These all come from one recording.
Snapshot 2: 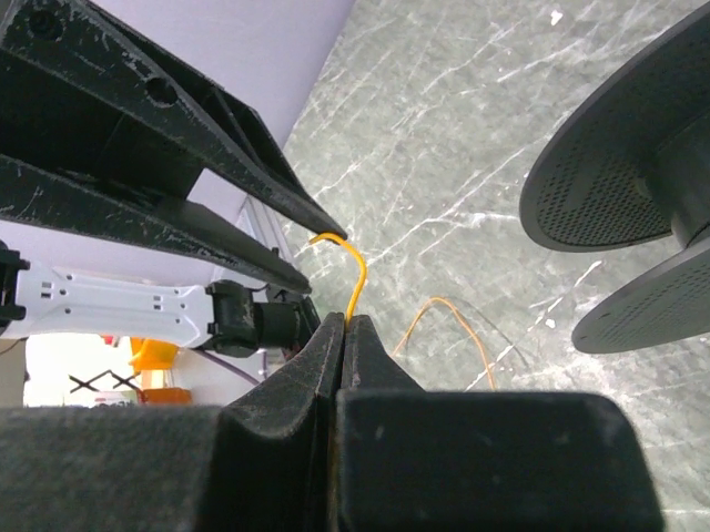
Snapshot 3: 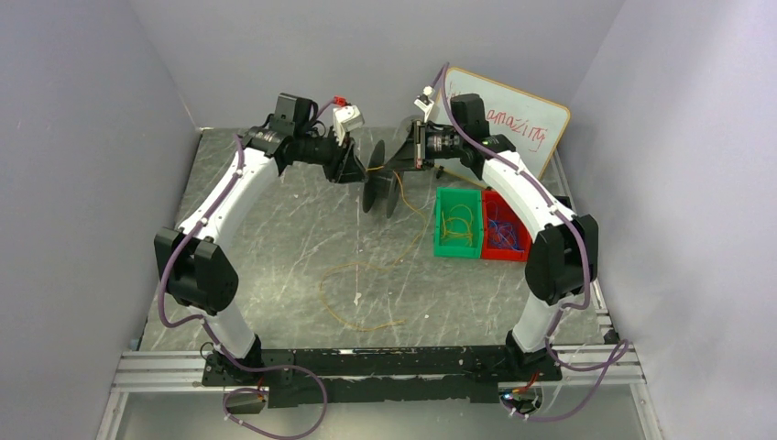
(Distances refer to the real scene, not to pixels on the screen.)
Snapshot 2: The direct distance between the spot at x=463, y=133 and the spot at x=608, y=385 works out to 267 millimetres.
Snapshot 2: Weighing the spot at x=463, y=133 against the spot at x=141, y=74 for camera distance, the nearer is the spot at x=141, y=74.
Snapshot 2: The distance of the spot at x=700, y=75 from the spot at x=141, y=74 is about 182 millimetres.
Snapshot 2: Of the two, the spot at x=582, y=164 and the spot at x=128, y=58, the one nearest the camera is the spot at x=128, y=58.
